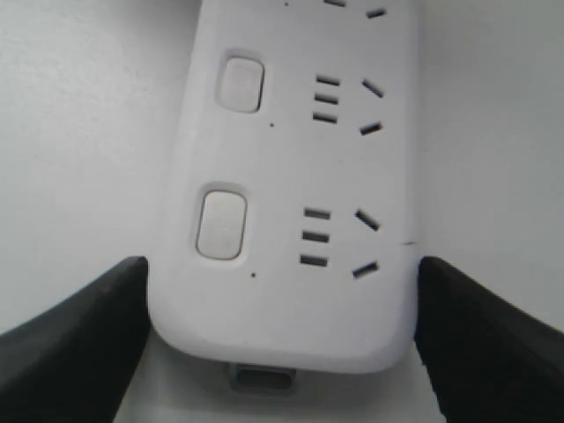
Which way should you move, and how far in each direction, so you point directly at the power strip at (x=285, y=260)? 0.0 inches left and 0.6 inches up
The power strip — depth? around 4.4 inches
